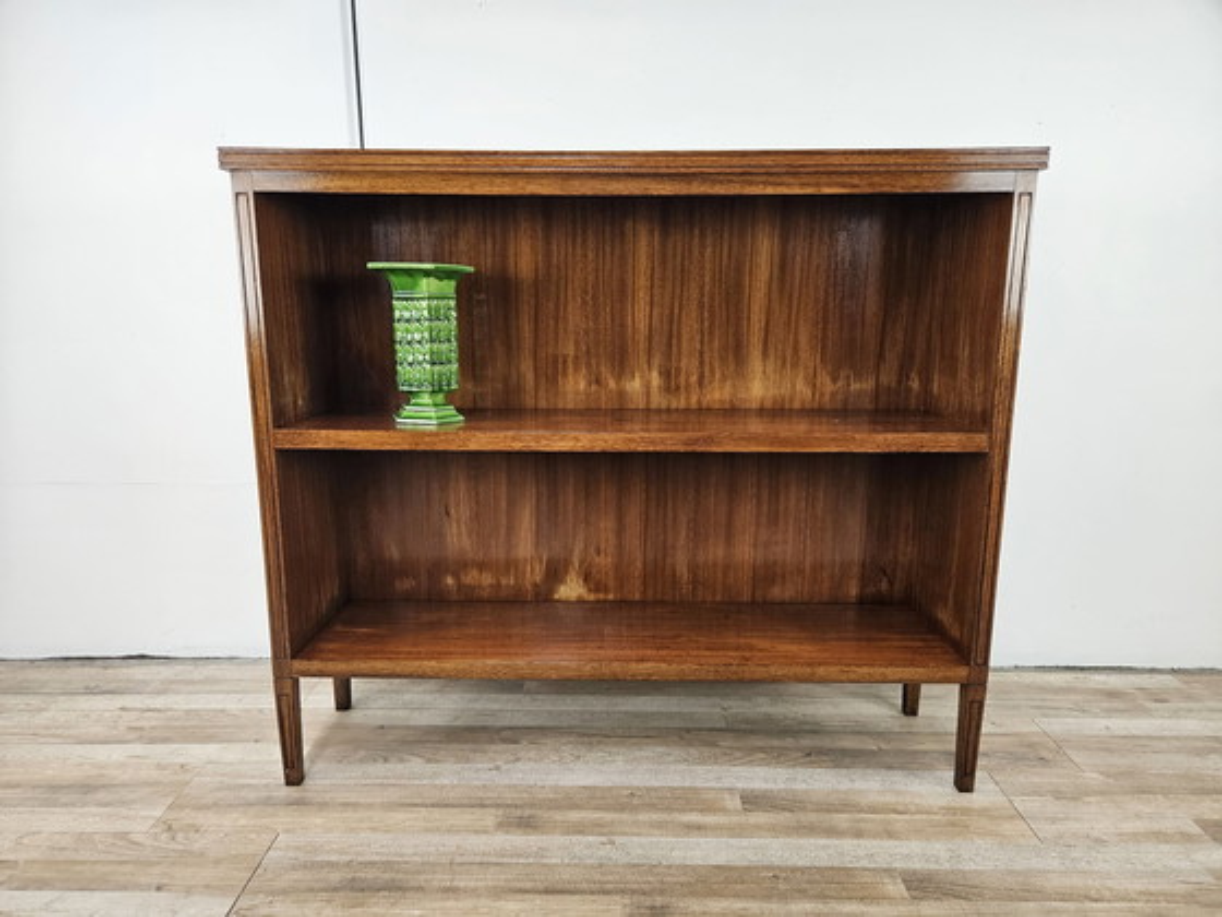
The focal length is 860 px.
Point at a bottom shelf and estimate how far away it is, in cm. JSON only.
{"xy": [625, 642], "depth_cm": 137.6}
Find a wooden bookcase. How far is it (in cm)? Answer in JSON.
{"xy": [640, 418], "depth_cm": 138.9}
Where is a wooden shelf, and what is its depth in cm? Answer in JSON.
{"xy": [647, 431], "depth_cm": 125.9}
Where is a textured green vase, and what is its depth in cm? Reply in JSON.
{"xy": [424, 339], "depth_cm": 128.3}
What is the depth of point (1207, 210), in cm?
155.2
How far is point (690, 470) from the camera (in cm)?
150.2
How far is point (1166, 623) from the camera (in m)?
1.70
